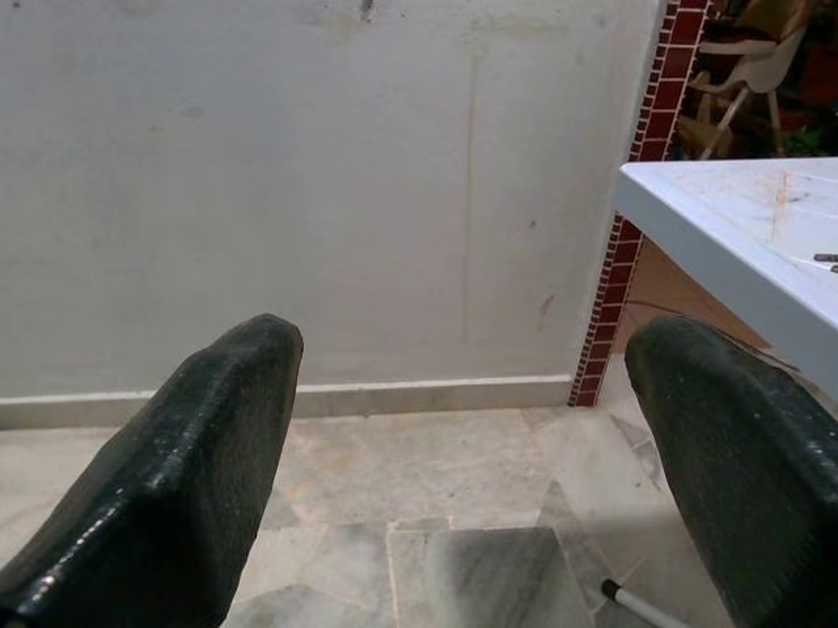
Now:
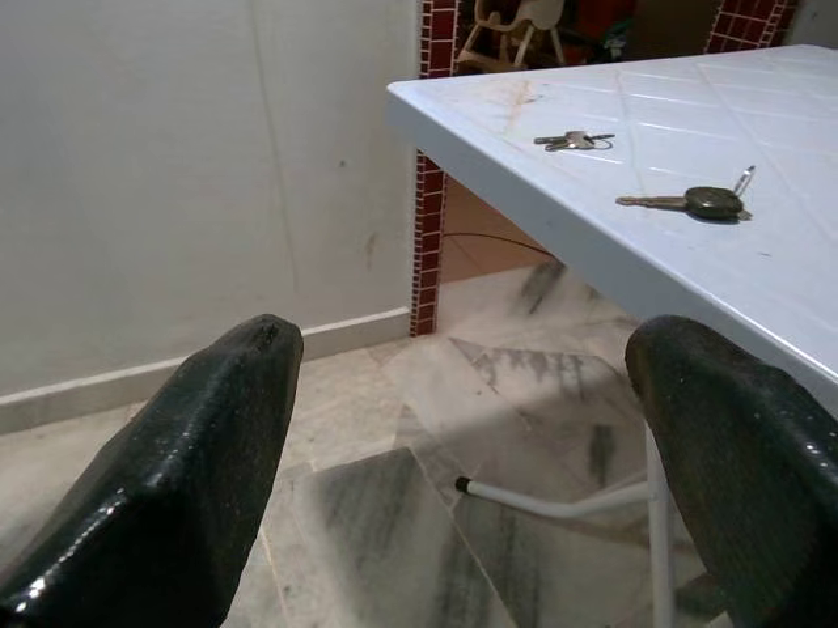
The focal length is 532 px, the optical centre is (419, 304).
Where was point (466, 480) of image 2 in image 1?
[615, 586]
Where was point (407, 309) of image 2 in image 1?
[571, 377]
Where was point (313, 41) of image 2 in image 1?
[528, 103]
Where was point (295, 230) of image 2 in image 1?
[473, 282]
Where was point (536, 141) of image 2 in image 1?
[816, 258]
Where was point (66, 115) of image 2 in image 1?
[296, 156]
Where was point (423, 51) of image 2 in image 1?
[641, 120]
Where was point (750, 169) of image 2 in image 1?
out of view
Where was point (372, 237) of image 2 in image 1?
[548, 299]
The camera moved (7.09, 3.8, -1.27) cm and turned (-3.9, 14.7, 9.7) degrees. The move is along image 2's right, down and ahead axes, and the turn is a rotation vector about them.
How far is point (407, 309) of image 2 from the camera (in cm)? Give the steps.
In image 1: (571, 377)
Lens distortion: small
Without the rotation = (571, 377) rotated by (3.9, -14.7, -9.7) degrees = (437, 324)
Parallax in x = 437 - 407 = 30 px
Pixels from centre = 437 - 419 = 18 px
Depth = (focal length × move right - pixels from centre × move ahead) / parallax = (532 × 7.09 - 18 × (-1.27)) / 30 = (3771.88 - (-22.86)) / 30 = 3794.74 / 30 = 126.5 cm
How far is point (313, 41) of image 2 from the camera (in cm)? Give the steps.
In image 1: (528, 103)
Lens distortion: small
Without the rotation = (528, 103) rotated by (3.9, -14.7, -9.7) degrees = (353, 59)
Parallax in x = 353 - 313 = 40 px
Pixels from centre = 353 - 419 = -66 px
Depth = (focal length × move right - pixels from centre × move ahead) / parallax = (532 × 7.09 - (-66) × (-1.27)) / 40 = (3771.88 - 83.82) / 40 = 3688.06 / 40 = 92.2 cm
